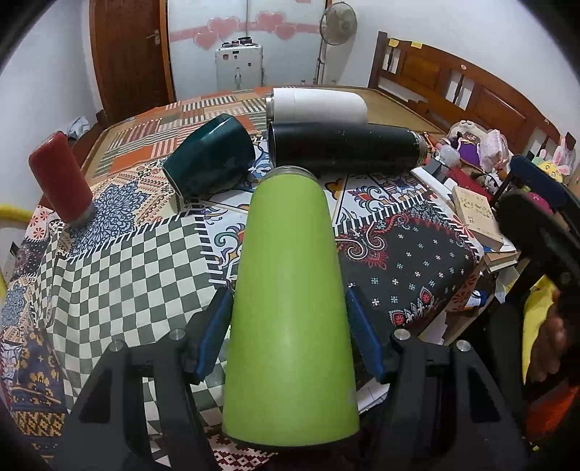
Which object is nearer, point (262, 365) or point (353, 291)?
point (262, 365)

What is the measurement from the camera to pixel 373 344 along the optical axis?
0.07 m

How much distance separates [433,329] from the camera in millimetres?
297

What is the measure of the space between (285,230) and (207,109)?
1.02 m

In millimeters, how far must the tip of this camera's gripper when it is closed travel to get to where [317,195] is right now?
65

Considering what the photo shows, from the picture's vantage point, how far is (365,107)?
25.4cm

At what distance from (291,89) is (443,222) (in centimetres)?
25.1

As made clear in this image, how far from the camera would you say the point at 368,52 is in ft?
4.10

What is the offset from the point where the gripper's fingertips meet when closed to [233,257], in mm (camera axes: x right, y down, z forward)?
(-46, -15, 47)

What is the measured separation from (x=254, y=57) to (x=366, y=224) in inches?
67.00

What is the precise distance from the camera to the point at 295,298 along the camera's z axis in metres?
0.09

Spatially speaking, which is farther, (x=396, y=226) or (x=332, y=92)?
(x=332, y=92)

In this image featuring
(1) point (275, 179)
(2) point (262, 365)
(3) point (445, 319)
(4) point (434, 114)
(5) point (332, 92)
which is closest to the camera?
(2) point (262, 365)

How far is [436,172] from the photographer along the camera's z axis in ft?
1.77

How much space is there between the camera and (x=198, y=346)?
68mm

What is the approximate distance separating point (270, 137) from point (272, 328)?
0.20m

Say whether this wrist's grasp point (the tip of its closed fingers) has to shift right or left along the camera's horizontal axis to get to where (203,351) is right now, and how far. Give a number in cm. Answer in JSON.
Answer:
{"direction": "left", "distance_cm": 3.1}

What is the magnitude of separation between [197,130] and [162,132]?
2.426ft

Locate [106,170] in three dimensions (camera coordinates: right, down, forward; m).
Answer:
(-0.665, -0.227, 0.573)

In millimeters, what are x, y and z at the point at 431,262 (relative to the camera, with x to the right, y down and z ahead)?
(134, 27, 180)

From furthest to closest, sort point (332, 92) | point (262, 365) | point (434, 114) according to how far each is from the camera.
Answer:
point (434, 114), point (332, 92), point (262, 365)

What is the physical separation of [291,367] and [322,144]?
201 mm

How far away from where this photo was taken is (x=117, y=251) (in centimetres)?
17.4

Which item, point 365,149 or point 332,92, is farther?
point 332,92

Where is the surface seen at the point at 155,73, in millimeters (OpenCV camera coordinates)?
(-1448, -1717, 1588)

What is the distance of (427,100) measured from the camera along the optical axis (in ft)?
3.29

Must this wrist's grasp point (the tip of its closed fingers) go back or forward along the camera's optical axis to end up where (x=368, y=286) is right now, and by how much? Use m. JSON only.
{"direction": "forward", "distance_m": 0.031}
